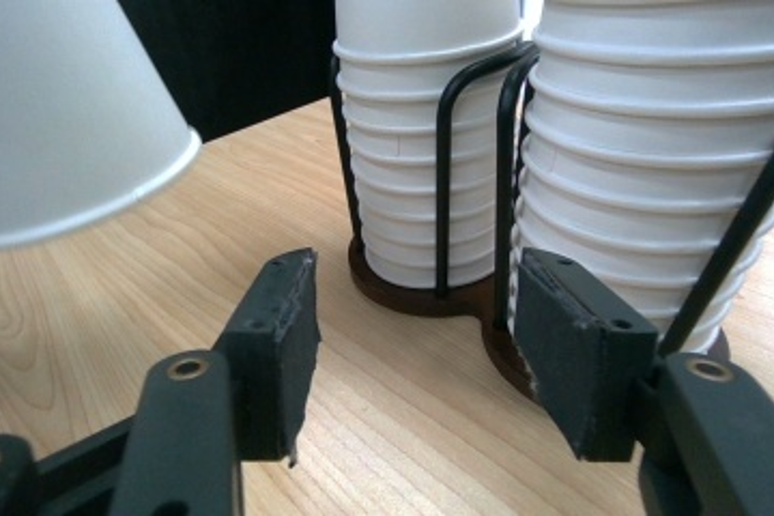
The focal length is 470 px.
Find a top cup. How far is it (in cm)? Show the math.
Pixel: (390, 29)
Endpoints: (338, 31), (521, 31)
Size in the image = 521 − 338 = 183 px
Actual size ≈ 7.7 cm
Distance = focal length × actual size ÷ size in the image = 470 × 7.7 ÷ 183 = 19.8 cm
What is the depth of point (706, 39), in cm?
11.6
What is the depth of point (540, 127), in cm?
16.0
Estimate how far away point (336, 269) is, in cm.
29.8
